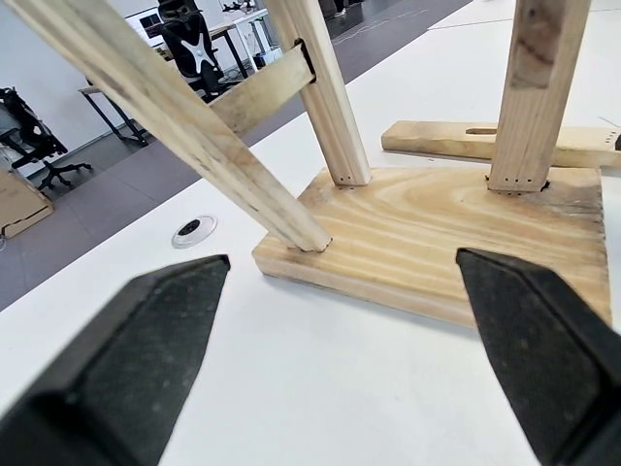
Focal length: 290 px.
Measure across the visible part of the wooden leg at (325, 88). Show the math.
Physical size ≈ 3.2 cm
Opposite edges: (302, 96), (343, 83)
Apparent size = √((343 − 302)² + (96 − 83)²) = 43 px
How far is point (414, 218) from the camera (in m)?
0.221
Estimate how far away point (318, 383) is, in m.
0.186
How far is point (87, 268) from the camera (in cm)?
36.0
